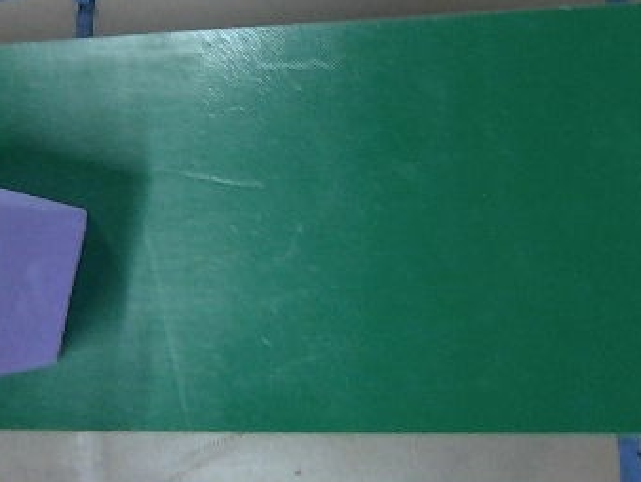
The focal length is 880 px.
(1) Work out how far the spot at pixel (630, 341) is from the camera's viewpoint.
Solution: 29.8 cm or so.
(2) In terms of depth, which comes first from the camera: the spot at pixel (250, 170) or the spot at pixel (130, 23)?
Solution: The spot at pixel (250, 170) is the nearer one.
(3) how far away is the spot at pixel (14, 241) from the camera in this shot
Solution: About 31.3 cm from the camera.
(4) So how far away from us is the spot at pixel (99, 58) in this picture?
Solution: Depth: 34.6 cm.
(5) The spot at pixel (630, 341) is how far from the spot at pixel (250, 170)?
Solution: approx 15.1 cm
